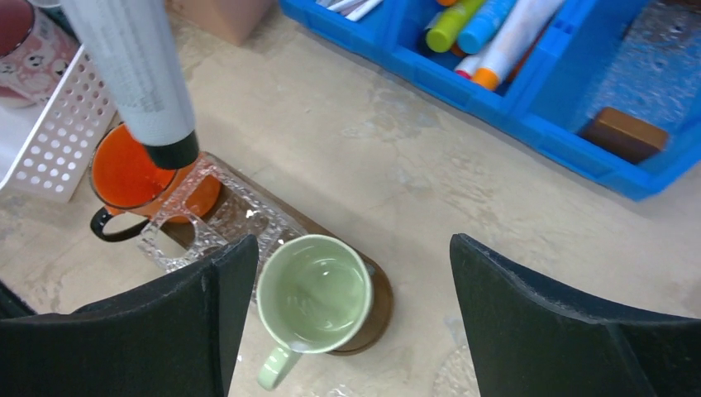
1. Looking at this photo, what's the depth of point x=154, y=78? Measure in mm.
~154 mm
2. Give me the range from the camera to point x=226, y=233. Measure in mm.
~381 mm
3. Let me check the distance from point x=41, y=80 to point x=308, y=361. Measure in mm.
~418 mm
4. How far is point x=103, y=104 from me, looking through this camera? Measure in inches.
~17.5 in
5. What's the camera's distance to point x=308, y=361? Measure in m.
~0.367 m
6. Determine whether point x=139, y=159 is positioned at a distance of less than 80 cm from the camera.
yes
